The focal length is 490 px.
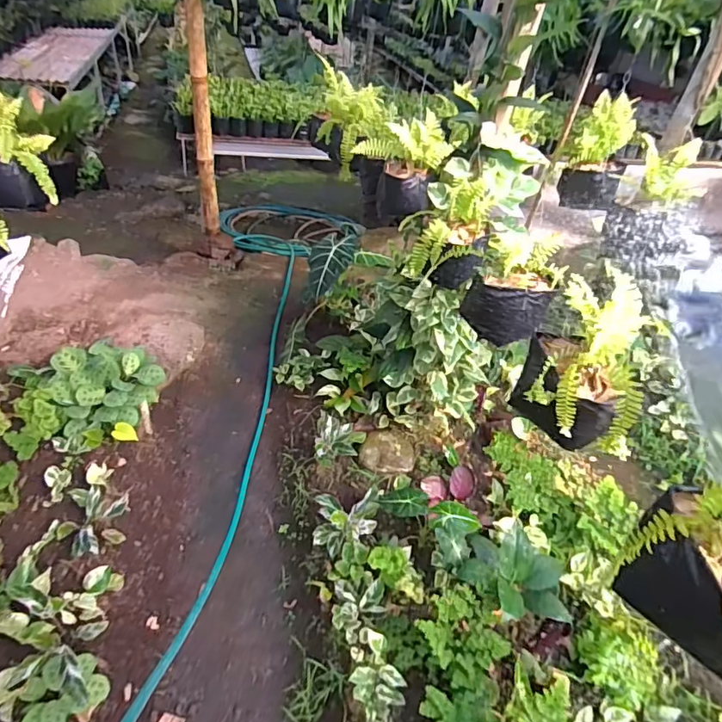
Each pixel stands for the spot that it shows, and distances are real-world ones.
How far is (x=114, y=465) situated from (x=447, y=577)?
3.298 feet

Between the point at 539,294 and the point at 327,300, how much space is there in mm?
1300

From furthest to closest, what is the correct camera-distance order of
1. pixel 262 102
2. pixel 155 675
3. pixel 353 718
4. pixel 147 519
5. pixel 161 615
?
pixel 262 102 > pixel 147 519 > pixel 161 615 > pixel 353 718 > pixel 155 675

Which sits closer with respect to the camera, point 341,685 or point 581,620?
point 341,685

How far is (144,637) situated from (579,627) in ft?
3.560

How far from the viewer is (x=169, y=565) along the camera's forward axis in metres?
1.394

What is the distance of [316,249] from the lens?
1967 mm

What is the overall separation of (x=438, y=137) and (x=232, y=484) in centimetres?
121.3

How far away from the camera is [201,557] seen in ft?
4.758

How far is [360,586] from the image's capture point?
1332mm

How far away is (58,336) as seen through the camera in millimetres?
1847

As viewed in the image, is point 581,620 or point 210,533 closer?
point 581,620

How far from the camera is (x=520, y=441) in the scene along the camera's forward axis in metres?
1.696

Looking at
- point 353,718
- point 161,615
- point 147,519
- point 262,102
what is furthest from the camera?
point 262,102

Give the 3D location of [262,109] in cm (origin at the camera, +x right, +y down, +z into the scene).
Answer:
(-52.4, -132.7, 244.6)

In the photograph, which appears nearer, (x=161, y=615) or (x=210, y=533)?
(x=161, y=615)

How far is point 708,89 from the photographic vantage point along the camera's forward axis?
1898 mm

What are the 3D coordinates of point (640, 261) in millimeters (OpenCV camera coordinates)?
(405, -149, 740)

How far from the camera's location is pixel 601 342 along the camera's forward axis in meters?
0.734

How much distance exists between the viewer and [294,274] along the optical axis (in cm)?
258.0

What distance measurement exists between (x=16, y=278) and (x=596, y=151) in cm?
231.4

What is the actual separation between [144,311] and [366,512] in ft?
4.288

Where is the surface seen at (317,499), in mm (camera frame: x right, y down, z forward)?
(-132, 391, 1453)
